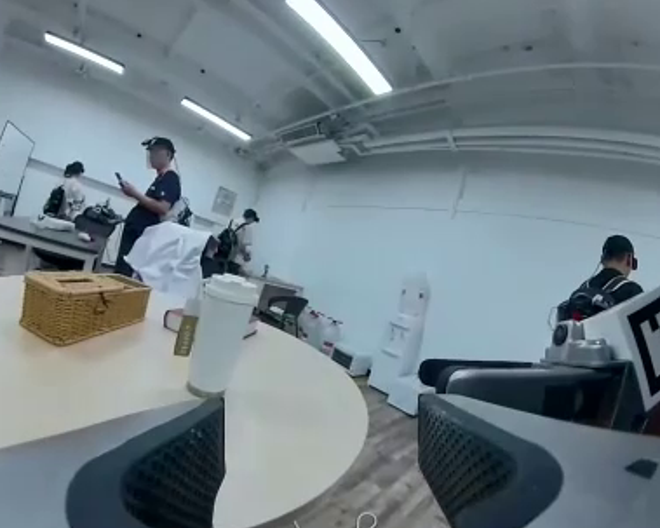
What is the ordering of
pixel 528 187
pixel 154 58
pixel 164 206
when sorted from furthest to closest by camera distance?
pixel 154 58
pixel 528 187
pixel 164 206

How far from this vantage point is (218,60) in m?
3.11

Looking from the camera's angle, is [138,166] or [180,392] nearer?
[180,392]

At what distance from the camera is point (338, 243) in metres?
3.98

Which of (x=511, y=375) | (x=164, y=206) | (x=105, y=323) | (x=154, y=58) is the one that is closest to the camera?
(x=511, y=375)

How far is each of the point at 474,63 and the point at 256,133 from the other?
3880 mm

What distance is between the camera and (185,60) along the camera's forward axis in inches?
123.38

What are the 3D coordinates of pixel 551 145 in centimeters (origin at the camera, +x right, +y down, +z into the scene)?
(213.3, -115.4, 200.8)

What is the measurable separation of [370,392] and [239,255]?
8.356ft

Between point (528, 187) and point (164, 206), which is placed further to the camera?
point (528, 187)

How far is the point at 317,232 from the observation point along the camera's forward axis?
4.34 meters

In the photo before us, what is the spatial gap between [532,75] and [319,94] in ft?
8.63

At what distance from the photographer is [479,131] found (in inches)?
92.88

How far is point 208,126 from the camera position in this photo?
4.62m

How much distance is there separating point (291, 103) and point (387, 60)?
1.76 metres

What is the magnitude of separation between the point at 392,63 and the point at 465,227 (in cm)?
219.8

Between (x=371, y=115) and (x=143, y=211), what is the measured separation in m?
3.14

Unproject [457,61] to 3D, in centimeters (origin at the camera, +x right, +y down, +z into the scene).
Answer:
(150.7, -238.9, 252.1)

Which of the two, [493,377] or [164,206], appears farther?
[164,206]

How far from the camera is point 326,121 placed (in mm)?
3604

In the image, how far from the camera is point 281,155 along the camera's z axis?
5.46m

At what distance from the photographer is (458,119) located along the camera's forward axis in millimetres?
2952

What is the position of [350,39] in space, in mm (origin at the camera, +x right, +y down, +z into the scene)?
(182, -1842, 1788)
